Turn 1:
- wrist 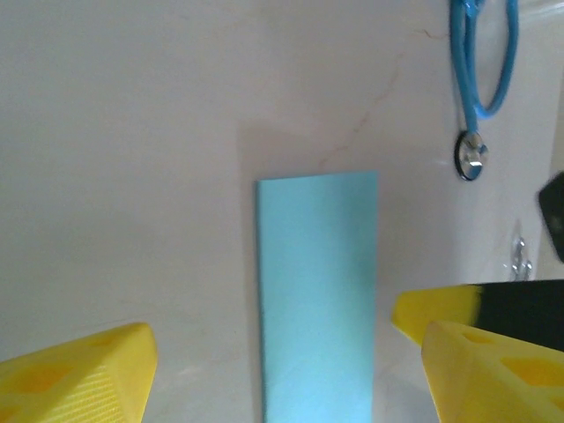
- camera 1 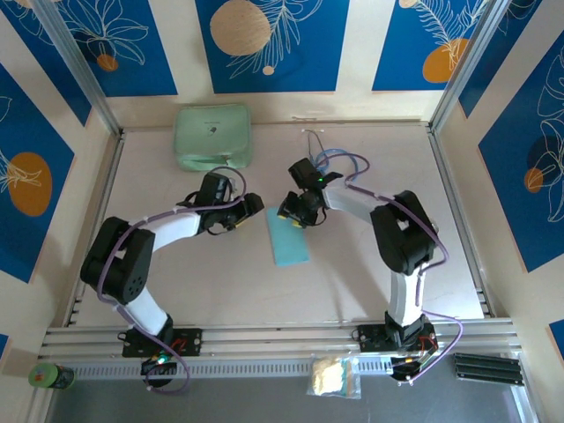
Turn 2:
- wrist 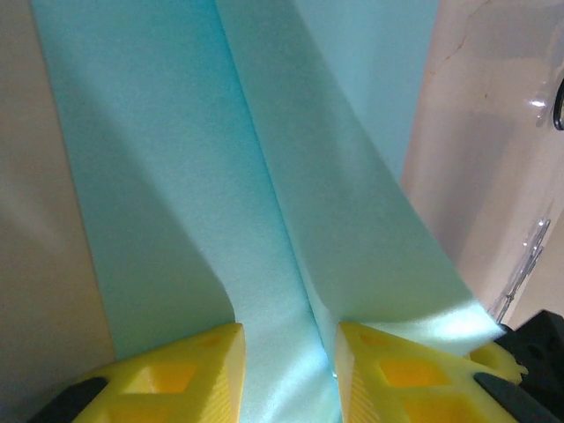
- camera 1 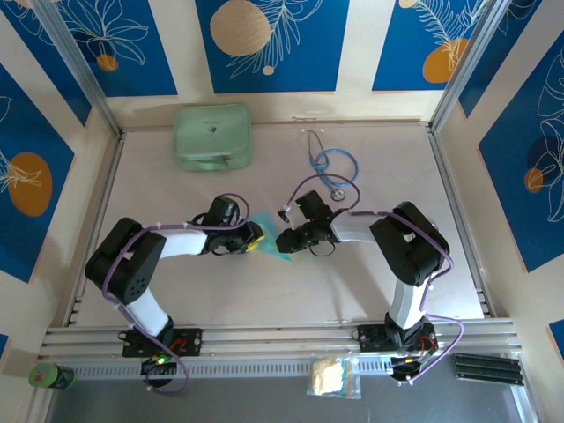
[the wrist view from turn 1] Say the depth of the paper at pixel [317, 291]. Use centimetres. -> around 19.2 cm
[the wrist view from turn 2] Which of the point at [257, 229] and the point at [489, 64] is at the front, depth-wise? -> the point at [257, 229]
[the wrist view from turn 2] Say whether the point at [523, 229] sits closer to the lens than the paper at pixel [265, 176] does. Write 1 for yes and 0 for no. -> 0
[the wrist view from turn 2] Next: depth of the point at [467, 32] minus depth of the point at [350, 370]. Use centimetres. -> around 4.5 cm
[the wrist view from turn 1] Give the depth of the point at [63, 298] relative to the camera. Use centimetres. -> around 10.8 cm
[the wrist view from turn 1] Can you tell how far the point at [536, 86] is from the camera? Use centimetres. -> around 44.8 cm
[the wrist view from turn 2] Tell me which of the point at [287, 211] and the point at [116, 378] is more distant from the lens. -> the point at [287, 211]
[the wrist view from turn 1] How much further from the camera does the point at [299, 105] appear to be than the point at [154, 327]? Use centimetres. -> around 3.9 cm
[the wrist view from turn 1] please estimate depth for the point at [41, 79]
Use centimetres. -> around 9.9 cm
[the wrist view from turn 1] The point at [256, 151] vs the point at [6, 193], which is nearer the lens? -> the point at [6, 193]
